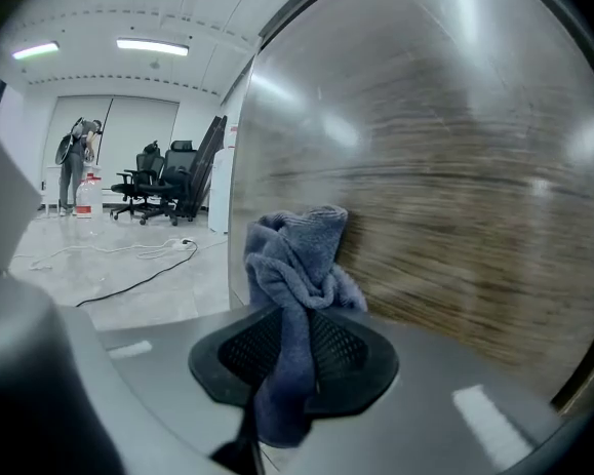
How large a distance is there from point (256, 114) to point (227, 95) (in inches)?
151.76

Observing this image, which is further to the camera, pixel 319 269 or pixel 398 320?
pixel 319 269

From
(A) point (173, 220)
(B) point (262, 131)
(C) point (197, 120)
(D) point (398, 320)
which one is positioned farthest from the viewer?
(C) point (197, 120)

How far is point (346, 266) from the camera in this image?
0.316 feet

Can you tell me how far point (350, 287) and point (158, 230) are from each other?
5.592 ft

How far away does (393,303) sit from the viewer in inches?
2.53

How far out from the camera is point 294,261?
9.8 cm

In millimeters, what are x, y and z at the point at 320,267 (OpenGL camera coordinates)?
(15, -19, -98)

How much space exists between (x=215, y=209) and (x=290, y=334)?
152.9cm

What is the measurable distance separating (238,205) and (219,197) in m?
1.321

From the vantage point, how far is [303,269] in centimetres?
9.8

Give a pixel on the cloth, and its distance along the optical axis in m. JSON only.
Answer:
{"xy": [295, 255], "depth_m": 0.099}

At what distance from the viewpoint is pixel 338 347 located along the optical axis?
0.073 m

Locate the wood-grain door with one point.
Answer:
(449,192)

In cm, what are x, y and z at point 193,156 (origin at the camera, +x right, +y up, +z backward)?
(-141.8, 108.2, -170.1)

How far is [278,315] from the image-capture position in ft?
0.306

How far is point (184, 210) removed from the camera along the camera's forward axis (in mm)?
1900

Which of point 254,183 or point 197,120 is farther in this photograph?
point 197,120

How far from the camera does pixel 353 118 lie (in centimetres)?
7.2
